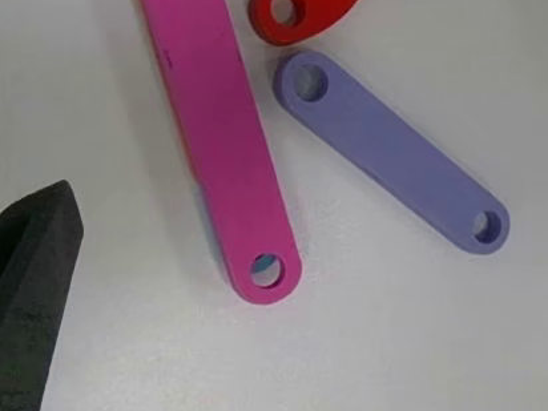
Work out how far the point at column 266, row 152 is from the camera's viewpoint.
about 22.9 cm
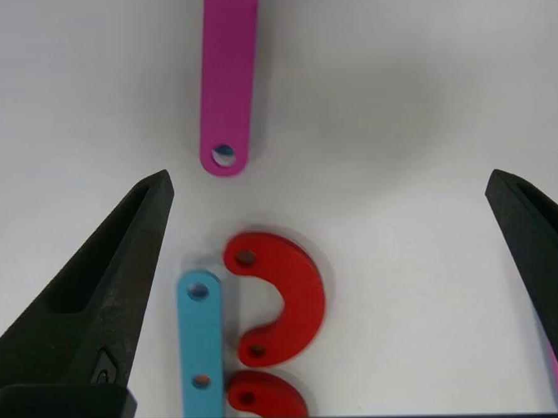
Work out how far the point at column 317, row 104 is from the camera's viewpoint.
about 17.0 cm
